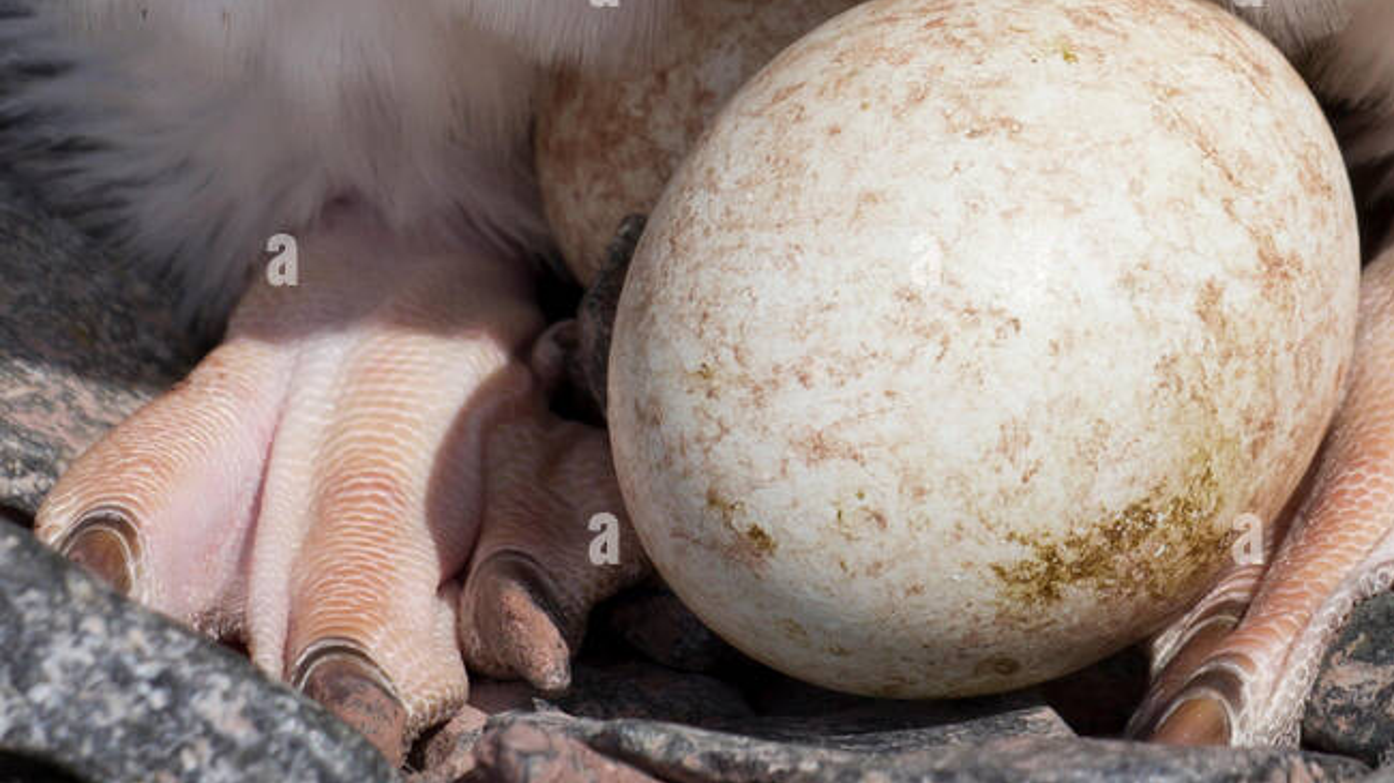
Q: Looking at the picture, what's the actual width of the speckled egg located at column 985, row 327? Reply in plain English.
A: Somewhere near 54mm.
